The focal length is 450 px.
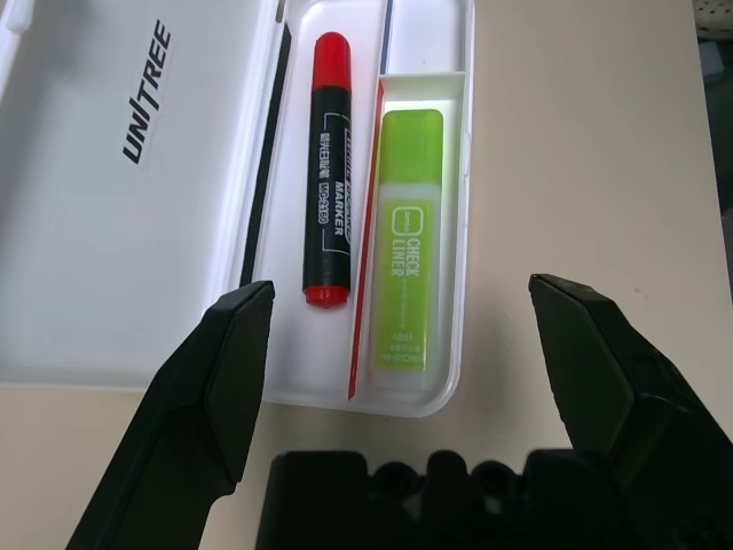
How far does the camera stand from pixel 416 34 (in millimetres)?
207

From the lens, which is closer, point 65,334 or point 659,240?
point 65,334

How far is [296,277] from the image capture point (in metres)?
0.179

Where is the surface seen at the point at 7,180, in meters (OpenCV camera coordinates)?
(-0.092, -0.025, 0.114)

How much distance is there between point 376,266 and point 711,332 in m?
0.120

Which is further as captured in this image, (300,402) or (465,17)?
(465,17)

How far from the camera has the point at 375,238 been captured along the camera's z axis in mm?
175

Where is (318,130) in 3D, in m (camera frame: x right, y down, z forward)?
(-0.020, -0.061, 0.185)

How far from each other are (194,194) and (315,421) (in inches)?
3.74

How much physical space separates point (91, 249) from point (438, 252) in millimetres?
115

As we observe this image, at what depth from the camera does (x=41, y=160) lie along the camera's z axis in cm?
12.1

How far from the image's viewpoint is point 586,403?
91mm

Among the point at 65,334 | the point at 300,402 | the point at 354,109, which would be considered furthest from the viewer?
the point at 354,109

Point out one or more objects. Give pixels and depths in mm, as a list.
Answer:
- marker [329,172]: 179 mm

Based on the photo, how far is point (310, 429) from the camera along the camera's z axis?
16.6 cm

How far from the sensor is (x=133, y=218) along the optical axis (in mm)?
144

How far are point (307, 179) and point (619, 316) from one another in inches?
5.12

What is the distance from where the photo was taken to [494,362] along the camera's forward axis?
16.5cm
